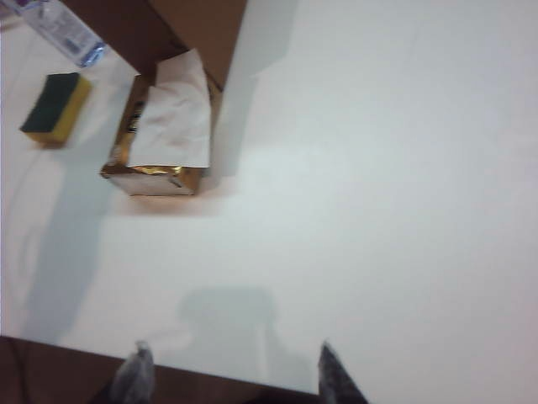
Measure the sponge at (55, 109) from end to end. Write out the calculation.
Real size ≈ 11.7 cm
Endpoints: (39, 142), (75, 72)
Size in the image = √((75 - 39)² + (142 - 72)²) = 79 px
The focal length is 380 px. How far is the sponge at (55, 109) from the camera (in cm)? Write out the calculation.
Distance = focal length × real size / size in the image = 380 × 11.7 / 79 = 56.3 cm
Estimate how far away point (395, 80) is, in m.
0.394
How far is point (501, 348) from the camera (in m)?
0.277
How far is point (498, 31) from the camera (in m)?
0.370
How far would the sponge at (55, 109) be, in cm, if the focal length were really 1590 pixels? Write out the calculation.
Distance = focal length × real size / size in the image = 1590 × 11.7 / 79 = 235.5 cm
